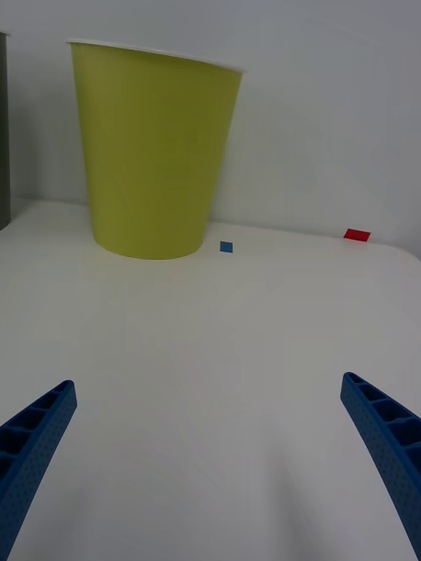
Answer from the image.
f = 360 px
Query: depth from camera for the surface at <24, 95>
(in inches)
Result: 20.7 in
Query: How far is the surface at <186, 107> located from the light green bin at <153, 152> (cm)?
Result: 5.8 cm
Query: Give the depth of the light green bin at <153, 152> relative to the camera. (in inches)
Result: 15.3 in
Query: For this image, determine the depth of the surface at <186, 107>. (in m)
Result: 0.368 m
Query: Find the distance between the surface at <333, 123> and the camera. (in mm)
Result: 550 mm
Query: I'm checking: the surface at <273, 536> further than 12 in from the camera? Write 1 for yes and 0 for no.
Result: 0
